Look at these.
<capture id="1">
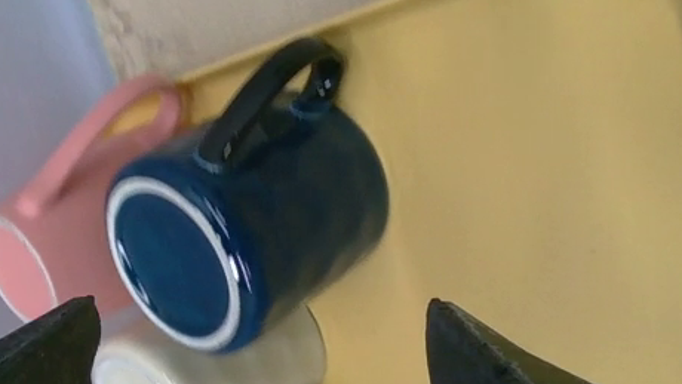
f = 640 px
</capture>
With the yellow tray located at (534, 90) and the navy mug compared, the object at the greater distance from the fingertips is the yellow tray.
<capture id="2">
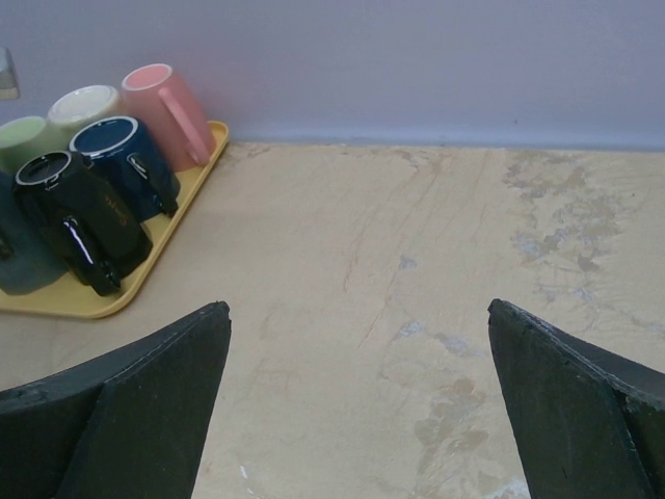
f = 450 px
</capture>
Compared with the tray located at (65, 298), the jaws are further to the right in the image.
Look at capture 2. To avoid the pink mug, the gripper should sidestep right.
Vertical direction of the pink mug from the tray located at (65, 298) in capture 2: up
